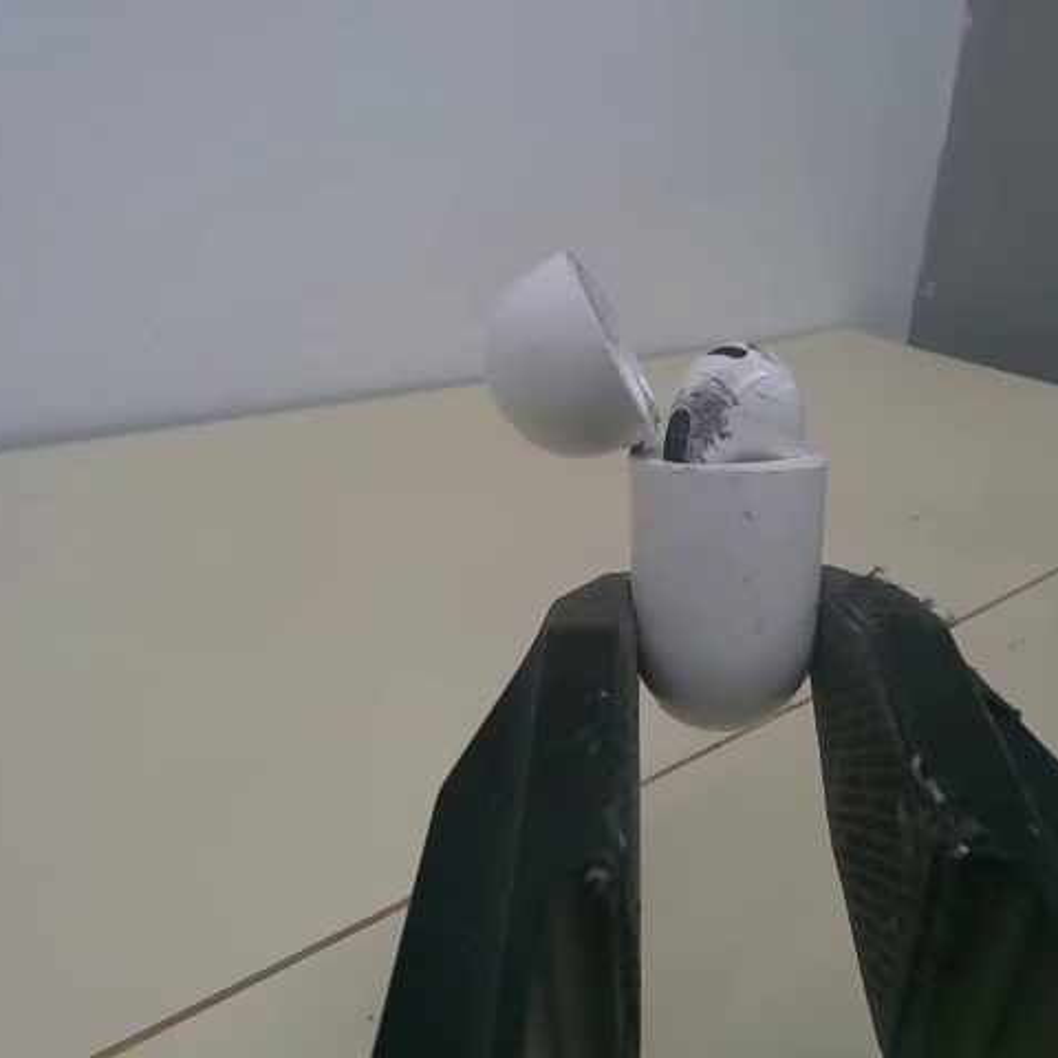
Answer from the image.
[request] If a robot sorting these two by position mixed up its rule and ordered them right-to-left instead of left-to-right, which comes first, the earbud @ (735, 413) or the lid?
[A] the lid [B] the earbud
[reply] [B] the earbud
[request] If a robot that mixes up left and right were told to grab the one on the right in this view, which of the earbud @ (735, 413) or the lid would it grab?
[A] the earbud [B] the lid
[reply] [B] the lid
